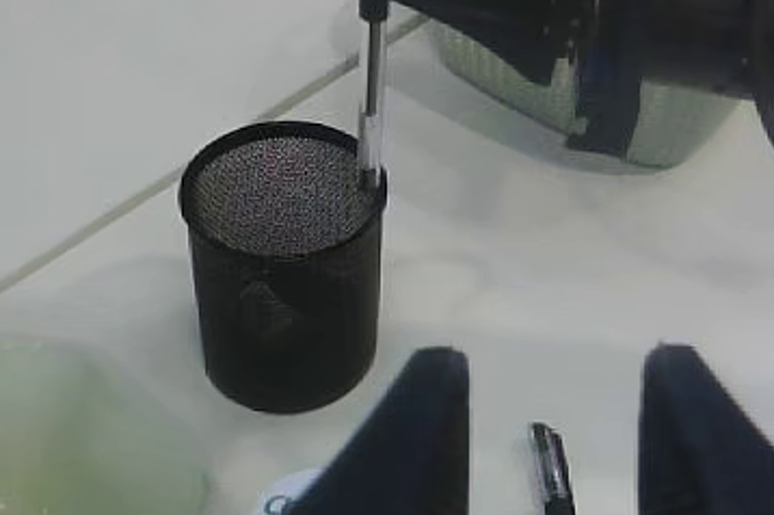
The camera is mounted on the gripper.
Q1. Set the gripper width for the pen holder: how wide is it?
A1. The true width of the pen holder is 2.9 inches.

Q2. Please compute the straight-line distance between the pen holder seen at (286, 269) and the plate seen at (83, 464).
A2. The plate lies at a distance from the pen holder of about 4.2 inches.

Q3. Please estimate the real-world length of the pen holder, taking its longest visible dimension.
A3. The physical length of the pen holder comes to roughly 5.1 inches.

